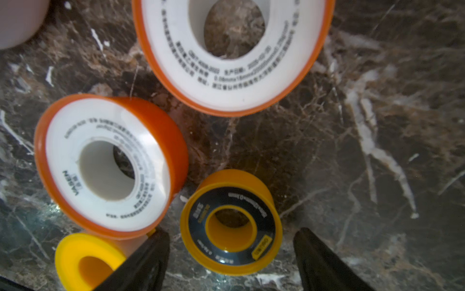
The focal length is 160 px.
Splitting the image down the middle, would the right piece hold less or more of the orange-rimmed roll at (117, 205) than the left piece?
less
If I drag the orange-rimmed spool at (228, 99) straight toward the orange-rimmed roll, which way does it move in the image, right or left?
left
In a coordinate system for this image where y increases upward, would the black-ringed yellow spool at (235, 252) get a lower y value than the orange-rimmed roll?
yes
